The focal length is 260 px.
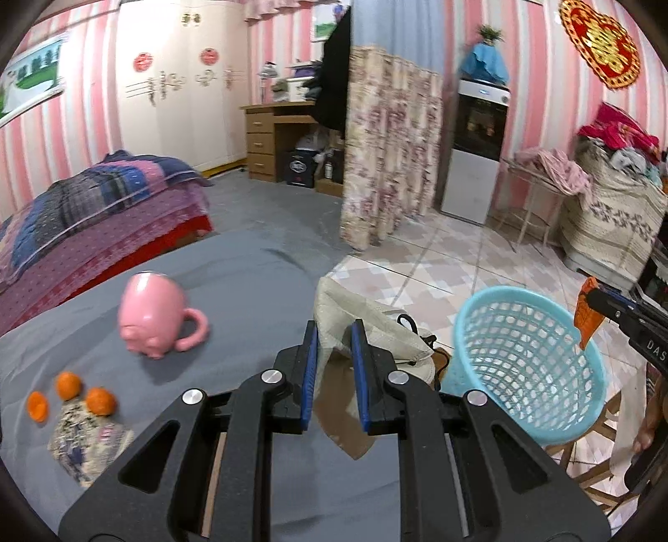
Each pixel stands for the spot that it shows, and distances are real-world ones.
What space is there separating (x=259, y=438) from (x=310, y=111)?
1.947m

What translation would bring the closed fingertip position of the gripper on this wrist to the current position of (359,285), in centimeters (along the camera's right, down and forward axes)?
(11.1, 5.4, 97.7)

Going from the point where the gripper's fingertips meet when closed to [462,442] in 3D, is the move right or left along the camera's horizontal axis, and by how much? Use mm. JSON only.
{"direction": "right", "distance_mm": 35}

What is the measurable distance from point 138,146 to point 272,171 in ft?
4.478

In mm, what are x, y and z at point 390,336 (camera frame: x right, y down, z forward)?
(31, 39, 136)

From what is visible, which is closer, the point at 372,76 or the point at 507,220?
the point at 372,76

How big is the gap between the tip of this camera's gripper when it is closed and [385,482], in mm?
141

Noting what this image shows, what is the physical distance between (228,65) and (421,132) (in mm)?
2352

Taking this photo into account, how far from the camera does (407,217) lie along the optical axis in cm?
153.9

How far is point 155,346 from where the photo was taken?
0.202 meters

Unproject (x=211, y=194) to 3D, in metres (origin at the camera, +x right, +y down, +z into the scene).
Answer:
(-1.103, -0.640, 2.080)

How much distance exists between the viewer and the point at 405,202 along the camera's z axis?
143.0cm

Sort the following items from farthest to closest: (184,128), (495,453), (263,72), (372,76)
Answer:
1. (184,128)
2. (263,72)
3. (372,76)
4. (495,453)

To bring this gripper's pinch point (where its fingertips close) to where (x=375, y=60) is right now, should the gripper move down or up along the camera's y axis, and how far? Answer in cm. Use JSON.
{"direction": "up", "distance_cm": 81.1}

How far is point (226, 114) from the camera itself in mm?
2336

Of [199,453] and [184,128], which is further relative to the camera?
[184,128]

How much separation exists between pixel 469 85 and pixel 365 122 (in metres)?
1.027

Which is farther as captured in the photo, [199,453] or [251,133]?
[251,133]

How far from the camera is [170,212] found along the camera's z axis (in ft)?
3.275

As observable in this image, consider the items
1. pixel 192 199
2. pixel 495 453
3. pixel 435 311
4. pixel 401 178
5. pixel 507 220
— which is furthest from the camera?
pixel 507 220

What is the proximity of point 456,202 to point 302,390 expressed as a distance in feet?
6.238

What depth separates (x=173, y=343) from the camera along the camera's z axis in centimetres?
22.6

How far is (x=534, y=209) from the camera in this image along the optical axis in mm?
1514

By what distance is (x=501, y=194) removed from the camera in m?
1.670

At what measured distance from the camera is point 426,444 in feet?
0.150

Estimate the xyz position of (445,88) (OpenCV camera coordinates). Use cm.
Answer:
(86.1, -136.3, 150.9)

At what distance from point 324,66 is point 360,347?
176.4 centimetres
